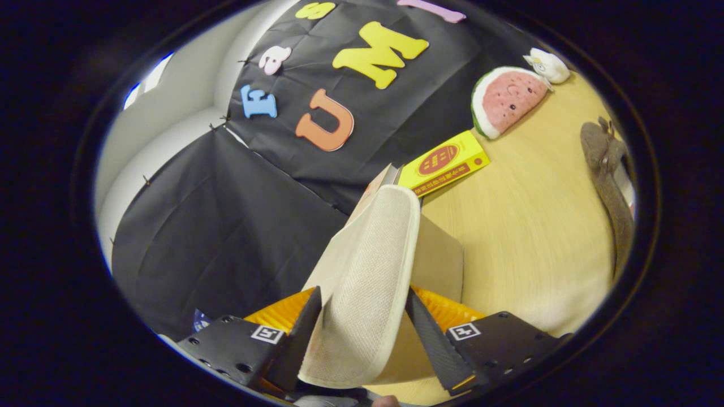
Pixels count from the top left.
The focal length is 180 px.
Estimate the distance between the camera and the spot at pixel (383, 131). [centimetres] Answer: 74.7 cm.
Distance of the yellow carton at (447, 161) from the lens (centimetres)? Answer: 43.1 cm.
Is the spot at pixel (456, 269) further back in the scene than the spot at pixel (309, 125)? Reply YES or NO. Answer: NO.
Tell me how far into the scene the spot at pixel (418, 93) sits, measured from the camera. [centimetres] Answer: 57.4 cm.
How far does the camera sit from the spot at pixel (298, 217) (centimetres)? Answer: 103.0 cm.
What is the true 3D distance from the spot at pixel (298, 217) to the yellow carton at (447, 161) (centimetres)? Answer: 88.4 cm.
